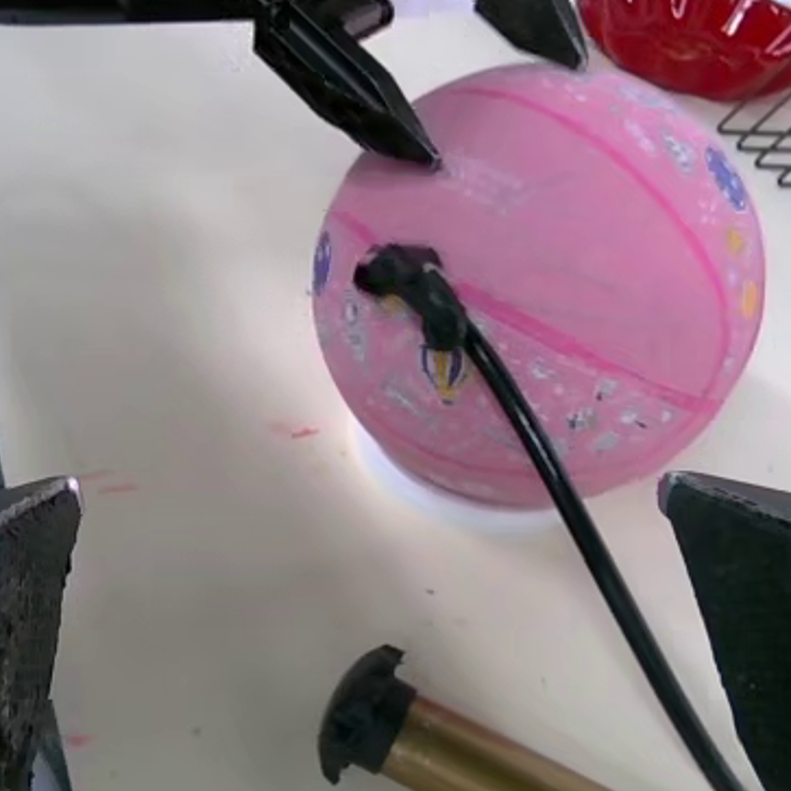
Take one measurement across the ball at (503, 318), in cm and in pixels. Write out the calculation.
Physical span ≈ 15.4 cm
Opposite edges: (377, 441), (702, 128)
Span in pixels = sqrt((702 - 377)^2 + (441 - 128)^2) = 451 px
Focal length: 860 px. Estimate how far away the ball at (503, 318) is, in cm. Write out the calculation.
Depth = focal length * physical span / span in pixels = 860 * 15.4 / 451 = 29.4 cm
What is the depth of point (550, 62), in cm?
29.8
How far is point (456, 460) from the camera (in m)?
0.308
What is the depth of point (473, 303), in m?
0.275
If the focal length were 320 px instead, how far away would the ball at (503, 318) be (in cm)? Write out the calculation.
Depth = focal length * physical span / span in pixels = 320 * 15.4 / 451 = 10.9 cm
